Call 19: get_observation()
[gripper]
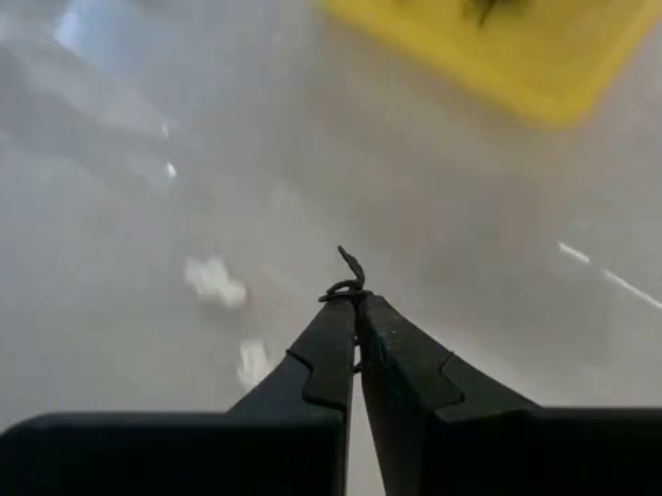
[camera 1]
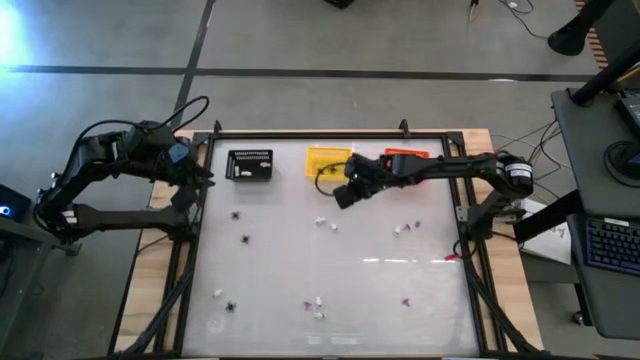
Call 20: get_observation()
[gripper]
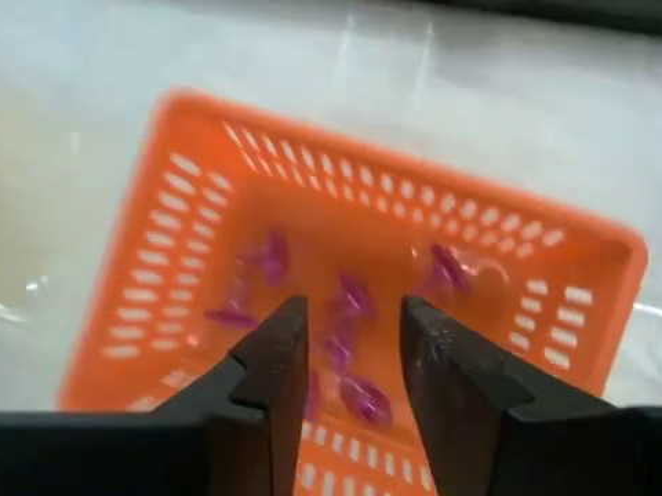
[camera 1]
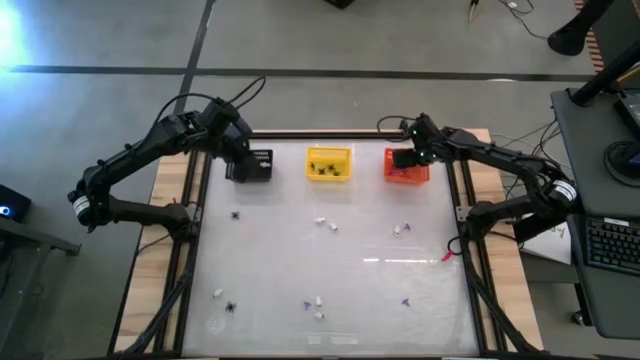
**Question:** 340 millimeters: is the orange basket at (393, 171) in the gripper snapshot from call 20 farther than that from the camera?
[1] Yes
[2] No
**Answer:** [2] No

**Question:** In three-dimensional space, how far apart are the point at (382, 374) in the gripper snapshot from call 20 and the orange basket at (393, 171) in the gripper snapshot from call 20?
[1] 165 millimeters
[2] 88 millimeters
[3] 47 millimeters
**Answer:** [2] 88 millimeters

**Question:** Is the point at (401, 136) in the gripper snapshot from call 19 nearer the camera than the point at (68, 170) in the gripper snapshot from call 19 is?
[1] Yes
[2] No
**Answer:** [1] Yes

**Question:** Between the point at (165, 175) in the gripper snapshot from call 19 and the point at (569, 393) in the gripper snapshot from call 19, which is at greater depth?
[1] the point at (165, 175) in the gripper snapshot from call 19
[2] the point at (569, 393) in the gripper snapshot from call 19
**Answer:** [1] the point at (165, 175) in the gripper snapshot from call 19

